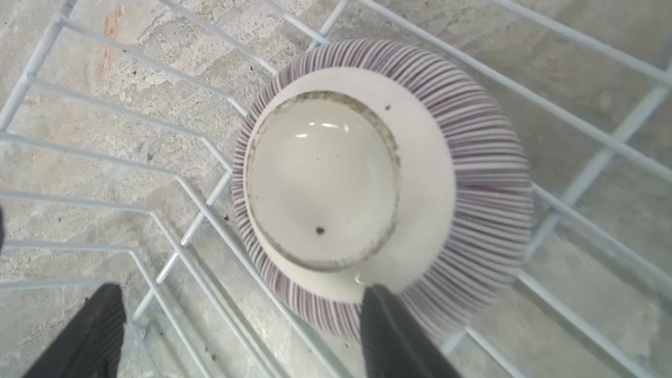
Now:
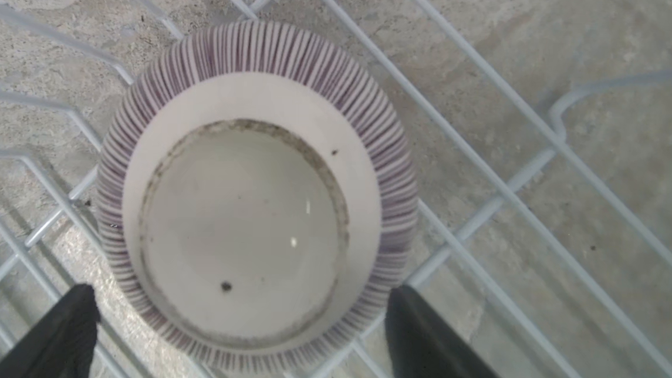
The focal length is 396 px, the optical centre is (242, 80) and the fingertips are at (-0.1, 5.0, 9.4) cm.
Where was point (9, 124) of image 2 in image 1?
[172, 164]
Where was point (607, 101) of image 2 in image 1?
out of view
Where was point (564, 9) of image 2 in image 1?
out of view
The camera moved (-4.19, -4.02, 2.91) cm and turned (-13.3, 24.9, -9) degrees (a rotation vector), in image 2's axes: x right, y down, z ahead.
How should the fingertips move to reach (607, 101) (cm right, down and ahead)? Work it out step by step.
Match in image 1: out of view, so can't triangulate
Depth by eye ≈ 16.4 cm
Right of the camera ≈ 15.3 cm
Down from the camera ≈ 0.8 cm
Offset = (right, down, depth) − fingertips = (15.3, 0.8, 16.4) − (-0.1, 5.0, 9.4) = (15.4, -4.2, 7.0) cm
Is that point where the fingertips would close? no
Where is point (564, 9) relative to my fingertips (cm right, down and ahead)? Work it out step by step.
Match in image 1: out of view, so can't triangulate
Depth by eye ≈ 16.6 cm
Right of the camera ≈ 13.6 cm
Down from the camera ≈ -2.8 cm
Offset = (right, down, depth) − fingertips = (13.6, -2.8, 16.6) − (-0.1, 5.0, 9.4) = (13.7, -7.8, 7.2) cm
Is that point where the fingertips would close? no
